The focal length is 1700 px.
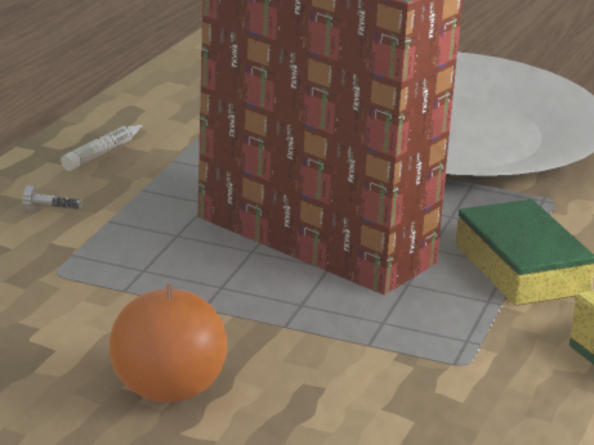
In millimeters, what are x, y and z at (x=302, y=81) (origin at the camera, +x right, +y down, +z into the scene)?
(3, -94, 1132)

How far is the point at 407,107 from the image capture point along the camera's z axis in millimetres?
1094

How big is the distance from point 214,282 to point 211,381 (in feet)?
0.508

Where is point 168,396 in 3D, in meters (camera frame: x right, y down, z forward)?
(-0.075, 0.102, 1.001)

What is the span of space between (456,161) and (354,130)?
0.791ft

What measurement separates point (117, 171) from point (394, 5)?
32.8 cm

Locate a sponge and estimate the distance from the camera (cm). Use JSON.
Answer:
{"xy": [525, 251], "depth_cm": 115.1}

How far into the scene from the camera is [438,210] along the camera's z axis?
1.170m

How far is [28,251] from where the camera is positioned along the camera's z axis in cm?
118.4

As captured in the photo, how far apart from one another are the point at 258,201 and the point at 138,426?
24.7 cm

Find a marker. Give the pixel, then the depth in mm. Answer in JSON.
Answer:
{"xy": [98, 147], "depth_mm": 1318}

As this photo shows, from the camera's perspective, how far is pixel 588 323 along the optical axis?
1.078m

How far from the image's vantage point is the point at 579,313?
1.084 metres

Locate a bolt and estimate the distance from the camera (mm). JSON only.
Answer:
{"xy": [50, 201], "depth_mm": 1229}

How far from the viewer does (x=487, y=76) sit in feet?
4.849

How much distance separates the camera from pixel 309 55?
1.120m

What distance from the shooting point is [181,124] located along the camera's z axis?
1.391 m
